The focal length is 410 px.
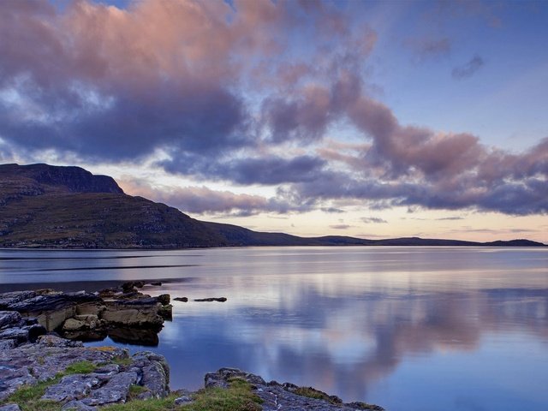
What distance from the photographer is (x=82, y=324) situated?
45.1 metres

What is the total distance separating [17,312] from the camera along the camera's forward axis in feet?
126

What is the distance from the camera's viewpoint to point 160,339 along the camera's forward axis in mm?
41781

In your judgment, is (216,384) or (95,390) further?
(216,384)

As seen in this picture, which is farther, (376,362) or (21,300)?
(21,300)

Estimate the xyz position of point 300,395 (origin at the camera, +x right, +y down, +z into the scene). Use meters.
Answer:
(1.39, 9.75, 20.92)

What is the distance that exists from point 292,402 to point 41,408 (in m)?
9.84

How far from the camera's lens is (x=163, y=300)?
194 ft

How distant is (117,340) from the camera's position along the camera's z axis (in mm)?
40906

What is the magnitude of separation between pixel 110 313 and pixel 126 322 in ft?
8.41

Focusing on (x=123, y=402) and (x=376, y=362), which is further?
(x=376, y=362)

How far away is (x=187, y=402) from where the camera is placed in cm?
1559

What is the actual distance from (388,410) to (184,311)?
39492 mm

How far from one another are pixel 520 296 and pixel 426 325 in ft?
116

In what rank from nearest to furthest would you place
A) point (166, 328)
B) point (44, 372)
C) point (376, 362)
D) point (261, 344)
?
point (44, 372) < point (376, 362) < point (261, 344) < point (166, 328)

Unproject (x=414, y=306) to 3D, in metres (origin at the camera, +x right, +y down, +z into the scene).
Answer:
(21.40, 15.29, 61.81)

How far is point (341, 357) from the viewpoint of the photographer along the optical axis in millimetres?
35062

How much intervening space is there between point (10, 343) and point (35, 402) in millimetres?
13930

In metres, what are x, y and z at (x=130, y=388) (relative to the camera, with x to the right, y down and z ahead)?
(-6.32, 8.06, 17.94)

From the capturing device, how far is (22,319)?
112 feet

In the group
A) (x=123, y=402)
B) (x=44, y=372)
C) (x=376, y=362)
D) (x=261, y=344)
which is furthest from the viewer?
(x=261, y=344)

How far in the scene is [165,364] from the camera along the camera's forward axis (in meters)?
25.8

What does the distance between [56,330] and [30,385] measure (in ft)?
97.3
